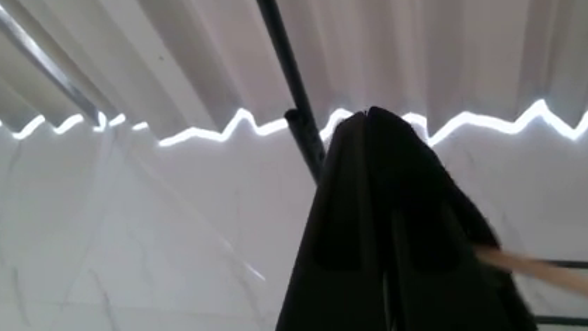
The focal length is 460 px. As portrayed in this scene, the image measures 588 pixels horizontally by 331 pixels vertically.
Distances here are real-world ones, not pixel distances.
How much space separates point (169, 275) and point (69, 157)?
0.660m

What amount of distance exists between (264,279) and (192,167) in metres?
0.484

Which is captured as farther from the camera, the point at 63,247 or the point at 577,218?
the point at 63,247

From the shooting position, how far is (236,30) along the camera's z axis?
129.3 centimetres

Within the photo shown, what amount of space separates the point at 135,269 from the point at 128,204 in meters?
0.237

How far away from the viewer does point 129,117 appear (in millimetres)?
1709

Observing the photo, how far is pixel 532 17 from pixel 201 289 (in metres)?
1.169

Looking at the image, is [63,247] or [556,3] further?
[63,247]

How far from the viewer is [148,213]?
153.6 cm

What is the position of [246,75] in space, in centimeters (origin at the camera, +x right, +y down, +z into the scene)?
(-14.9, -28.8, 144.5)

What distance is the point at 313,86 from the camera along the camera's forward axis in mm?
1424

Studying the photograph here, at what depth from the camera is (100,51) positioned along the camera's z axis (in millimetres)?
1443

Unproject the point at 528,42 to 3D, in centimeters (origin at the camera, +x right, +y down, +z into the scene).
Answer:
(62.8, -33.0, 116.3)

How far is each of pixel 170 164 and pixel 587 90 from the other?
1.339 m

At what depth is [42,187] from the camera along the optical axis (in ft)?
5.570

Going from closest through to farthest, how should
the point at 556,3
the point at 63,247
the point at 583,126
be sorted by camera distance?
1. the point at 556,3
2. the point at 583,126
3. the point at 63,247

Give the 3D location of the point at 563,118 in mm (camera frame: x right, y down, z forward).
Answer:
(823, -143, 1328)

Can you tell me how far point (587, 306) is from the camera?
1053 mm

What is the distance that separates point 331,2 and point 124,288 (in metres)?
1.027

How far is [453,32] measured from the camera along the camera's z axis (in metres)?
1.183

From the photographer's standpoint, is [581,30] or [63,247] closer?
[581,30]

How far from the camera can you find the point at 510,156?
132.4cm

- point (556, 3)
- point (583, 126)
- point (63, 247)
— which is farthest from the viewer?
point (63, 247)
